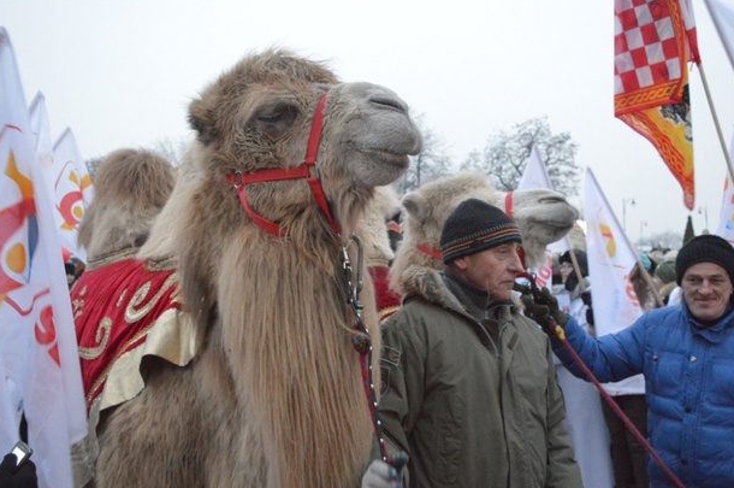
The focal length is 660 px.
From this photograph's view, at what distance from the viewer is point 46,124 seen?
655 cm

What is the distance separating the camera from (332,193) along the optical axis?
85.6 inches

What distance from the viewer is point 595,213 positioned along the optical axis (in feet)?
19.0

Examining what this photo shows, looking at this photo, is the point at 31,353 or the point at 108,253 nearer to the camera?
the point at 31,353

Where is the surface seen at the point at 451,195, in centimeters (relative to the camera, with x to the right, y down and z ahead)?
(57, -32, 441)

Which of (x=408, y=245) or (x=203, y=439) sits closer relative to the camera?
(x=203, y=439)

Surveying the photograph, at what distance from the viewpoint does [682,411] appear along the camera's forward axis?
3087mm

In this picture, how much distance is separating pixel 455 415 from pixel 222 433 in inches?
33.0

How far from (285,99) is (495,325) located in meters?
1.21

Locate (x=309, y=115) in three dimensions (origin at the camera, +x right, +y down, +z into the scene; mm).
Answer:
(-196, -443, 2282)

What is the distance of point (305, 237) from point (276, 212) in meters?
0.13

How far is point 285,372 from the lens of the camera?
2.05 metres

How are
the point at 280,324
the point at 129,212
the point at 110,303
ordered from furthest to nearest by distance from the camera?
the point at 129,212 > the point at 110,303 > the point at 280,324

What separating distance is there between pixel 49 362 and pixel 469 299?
61.2 inches

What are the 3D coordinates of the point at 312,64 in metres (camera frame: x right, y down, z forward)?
(-0.21, -0.68, 2.51)

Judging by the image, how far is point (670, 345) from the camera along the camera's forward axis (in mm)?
3242

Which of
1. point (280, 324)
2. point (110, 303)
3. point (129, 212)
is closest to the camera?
point (280, 324)

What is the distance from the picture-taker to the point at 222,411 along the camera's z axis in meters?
2.33

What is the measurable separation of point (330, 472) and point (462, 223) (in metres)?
1.14

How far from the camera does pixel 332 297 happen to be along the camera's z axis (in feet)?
7.09

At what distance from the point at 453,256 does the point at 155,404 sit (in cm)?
128

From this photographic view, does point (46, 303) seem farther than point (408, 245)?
No

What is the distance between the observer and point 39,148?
6406 mm
